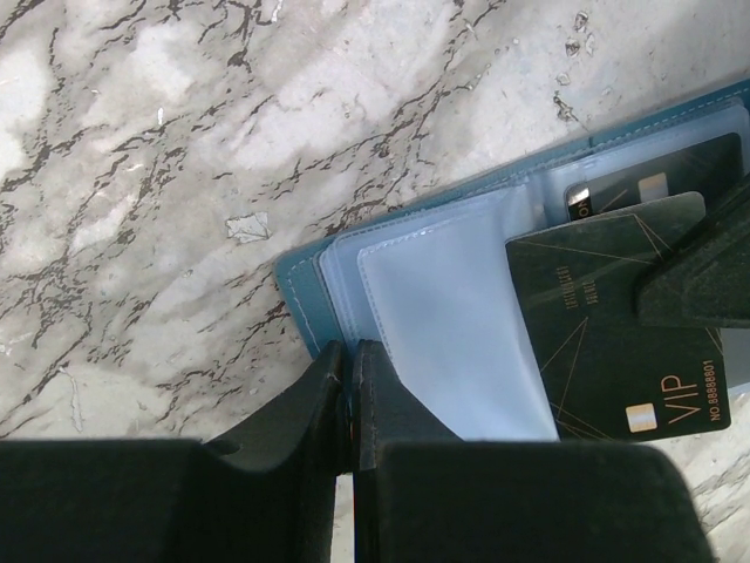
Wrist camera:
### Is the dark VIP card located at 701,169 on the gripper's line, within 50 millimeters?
no

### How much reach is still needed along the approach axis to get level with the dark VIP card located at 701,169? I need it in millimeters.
38 millimeters

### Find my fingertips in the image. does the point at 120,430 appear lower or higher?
lower

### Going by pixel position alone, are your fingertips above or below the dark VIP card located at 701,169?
below

